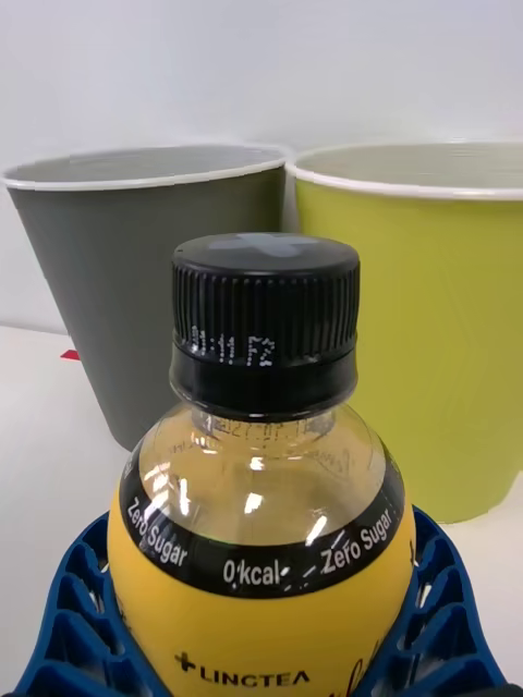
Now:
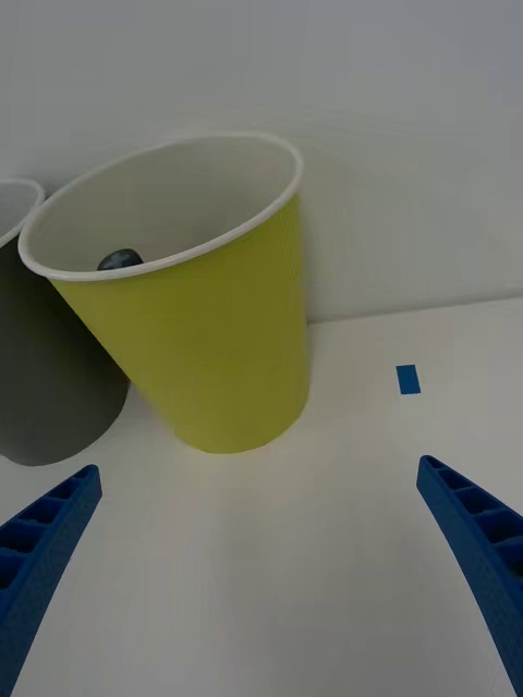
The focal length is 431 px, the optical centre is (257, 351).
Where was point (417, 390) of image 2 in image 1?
out of view
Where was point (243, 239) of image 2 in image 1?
out of view
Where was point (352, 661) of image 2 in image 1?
out of view
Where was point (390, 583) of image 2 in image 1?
out of view
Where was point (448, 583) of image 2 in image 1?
out of view
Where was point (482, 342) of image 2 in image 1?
out of view
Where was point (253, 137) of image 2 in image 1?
out of view
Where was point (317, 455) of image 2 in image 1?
out of view
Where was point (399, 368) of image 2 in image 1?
out of view
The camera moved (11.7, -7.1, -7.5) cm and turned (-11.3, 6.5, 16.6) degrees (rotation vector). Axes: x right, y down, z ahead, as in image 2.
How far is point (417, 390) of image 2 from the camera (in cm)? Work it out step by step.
Match in image 1: out of view, so can't triangulate
Depth by eye: about 42.1 cm
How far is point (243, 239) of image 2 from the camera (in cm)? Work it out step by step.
Match in image 1: out of view, so can't triangulate
Depth by eye: about 24.6 cm
